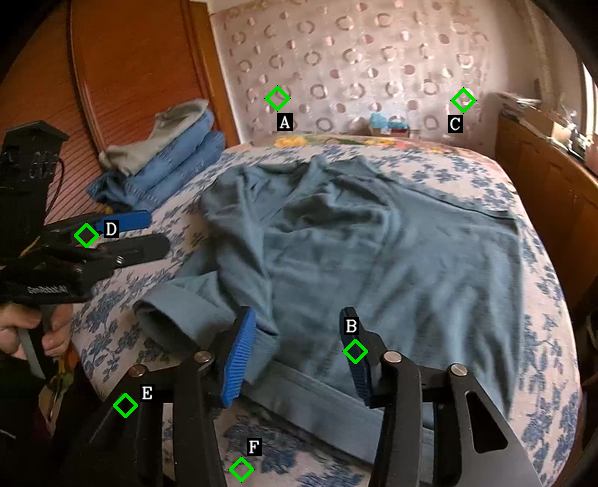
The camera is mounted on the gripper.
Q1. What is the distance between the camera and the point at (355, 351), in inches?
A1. 3.4 inches.

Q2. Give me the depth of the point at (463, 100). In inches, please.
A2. 50.8 inches.

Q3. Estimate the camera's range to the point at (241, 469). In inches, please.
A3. 3.5 inches.

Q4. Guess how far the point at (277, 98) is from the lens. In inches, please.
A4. 74.2 inches.

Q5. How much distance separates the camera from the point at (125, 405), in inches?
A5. 2.2 inches.

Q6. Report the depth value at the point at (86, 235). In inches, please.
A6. 6.1 inches.

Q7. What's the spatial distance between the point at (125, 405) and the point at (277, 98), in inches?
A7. 95.1 inches.

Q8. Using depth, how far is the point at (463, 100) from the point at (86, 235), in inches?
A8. 92.3 inches.

